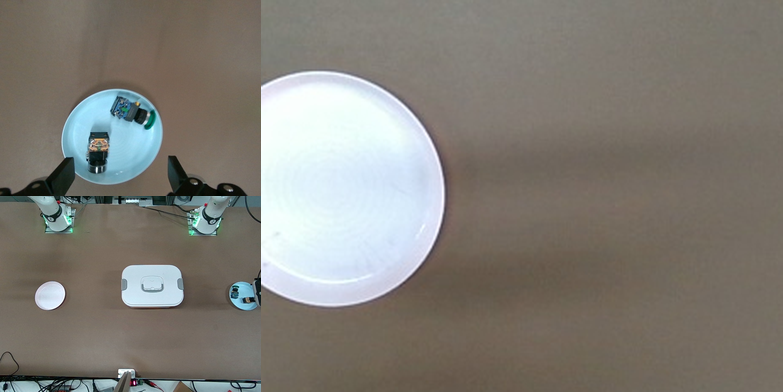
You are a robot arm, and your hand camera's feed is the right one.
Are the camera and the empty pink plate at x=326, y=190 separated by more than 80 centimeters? no
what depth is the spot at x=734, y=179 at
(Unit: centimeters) 53
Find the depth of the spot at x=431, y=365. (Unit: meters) 0.55
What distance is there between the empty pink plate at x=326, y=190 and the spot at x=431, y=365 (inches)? 7
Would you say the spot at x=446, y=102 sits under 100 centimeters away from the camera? yes
